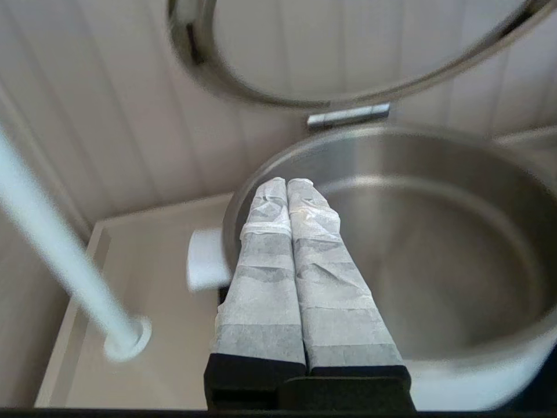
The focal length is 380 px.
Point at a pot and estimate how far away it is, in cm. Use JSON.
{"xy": [469, 235], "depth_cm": 43.9}
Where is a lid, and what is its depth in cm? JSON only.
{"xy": [307, 56], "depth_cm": 48.2}
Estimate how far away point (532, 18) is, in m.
0.342
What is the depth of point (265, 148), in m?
0.559
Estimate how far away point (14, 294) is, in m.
0.428
